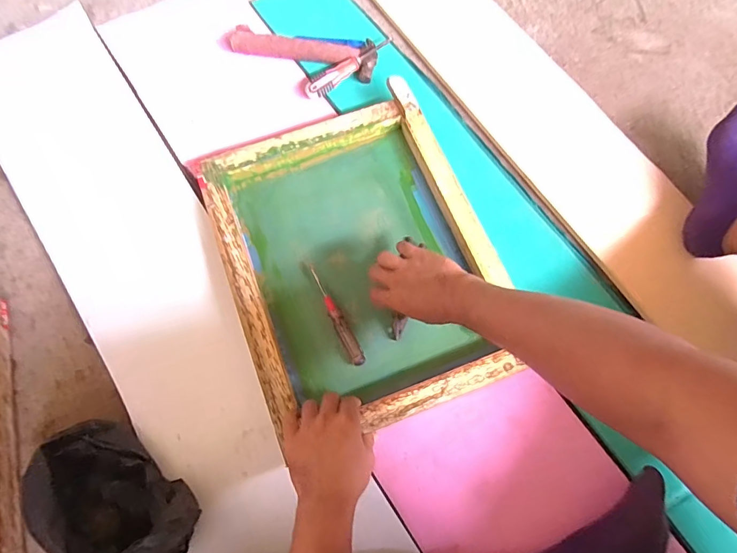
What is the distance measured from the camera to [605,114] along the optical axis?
73.5cm

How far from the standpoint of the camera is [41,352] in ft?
2.034

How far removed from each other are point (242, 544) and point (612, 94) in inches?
35.62

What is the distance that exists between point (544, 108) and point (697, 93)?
262 millimetres

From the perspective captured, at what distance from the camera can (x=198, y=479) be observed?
0.554 meters

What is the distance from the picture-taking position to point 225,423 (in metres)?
0.586

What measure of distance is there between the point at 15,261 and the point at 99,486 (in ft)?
1.228

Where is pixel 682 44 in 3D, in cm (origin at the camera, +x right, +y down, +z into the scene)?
(57.3, -42.4, 78.2)

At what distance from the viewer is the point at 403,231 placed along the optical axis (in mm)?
666

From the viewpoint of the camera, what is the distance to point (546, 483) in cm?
54.3

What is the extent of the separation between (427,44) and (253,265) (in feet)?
1.800

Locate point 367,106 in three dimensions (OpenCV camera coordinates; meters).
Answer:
(-0.002, -0.290, 0.729)

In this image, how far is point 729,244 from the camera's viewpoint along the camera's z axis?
0.605m

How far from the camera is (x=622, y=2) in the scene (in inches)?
32.32

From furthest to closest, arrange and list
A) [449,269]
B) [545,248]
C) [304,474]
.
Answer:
[545,248]
[449,269]
[304,474]

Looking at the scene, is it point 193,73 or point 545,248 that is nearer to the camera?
point 545,248

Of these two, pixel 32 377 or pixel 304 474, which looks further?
pixel 32 377

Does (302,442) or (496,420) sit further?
(496,420)

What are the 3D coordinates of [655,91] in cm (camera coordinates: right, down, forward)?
(50.8, -32.7, 75.8)

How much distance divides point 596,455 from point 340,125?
23.43 inches

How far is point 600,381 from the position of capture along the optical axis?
0.336 m

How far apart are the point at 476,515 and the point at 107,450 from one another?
0.475m

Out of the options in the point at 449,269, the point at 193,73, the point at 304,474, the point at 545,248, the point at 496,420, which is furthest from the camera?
the point at 193,73
